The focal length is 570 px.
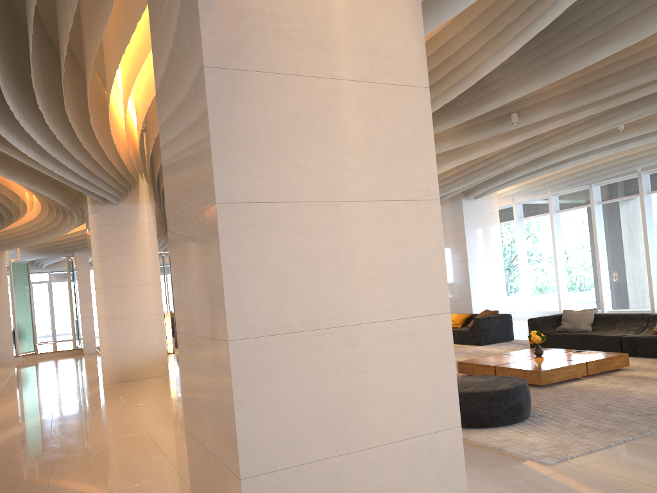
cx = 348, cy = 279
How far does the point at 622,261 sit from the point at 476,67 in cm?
994

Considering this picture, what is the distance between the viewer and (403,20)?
3097 mm

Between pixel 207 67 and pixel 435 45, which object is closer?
pixel 207 67

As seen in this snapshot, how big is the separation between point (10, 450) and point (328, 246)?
537cm

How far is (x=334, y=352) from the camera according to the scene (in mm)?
2802

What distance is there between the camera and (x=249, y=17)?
270cm

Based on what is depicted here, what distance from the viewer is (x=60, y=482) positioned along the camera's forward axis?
4897 millimetres

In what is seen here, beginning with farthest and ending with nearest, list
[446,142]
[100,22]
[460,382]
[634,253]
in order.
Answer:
1. [634,253]
2. [446,142]
3. [460,382]
4. [100,22]

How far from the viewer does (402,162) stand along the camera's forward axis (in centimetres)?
305

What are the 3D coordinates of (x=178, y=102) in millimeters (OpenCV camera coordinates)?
(-924, -964, 3102)

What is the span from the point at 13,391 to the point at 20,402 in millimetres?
1780

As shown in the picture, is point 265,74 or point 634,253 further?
point 634,253

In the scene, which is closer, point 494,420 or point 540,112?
point 494,420

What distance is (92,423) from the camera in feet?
24.1

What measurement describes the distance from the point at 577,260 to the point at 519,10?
11.6 meters

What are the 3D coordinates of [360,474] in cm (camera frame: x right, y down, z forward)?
(6, 97, 283)

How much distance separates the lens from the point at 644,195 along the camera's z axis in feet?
43.6

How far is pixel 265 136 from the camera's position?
2.70 metres

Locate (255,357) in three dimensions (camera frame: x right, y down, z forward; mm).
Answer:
(-426, 361, 2619)

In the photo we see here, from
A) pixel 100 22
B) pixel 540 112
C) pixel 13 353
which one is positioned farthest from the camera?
pixel 13 353

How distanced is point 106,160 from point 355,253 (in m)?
8.04

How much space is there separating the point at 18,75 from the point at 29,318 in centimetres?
1576

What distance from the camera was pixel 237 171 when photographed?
8.62 feet
